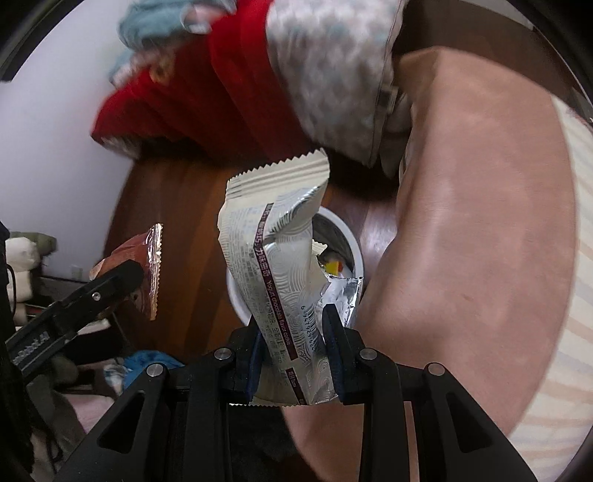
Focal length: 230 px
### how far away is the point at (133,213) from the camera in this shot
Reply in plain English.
The point at (133,213) sits 112.6 cm from the camera.

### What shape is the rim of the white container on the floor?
Its rim is round.

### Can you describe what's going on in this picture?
A black gripper holds a crumpled, silvery-white wrapper above a round white bin on a dark wooden floor, with a brownish-pink covered surface on the right and red and patterned fabric items in the background.

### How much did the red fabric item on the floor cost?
Can't tell from a photo.

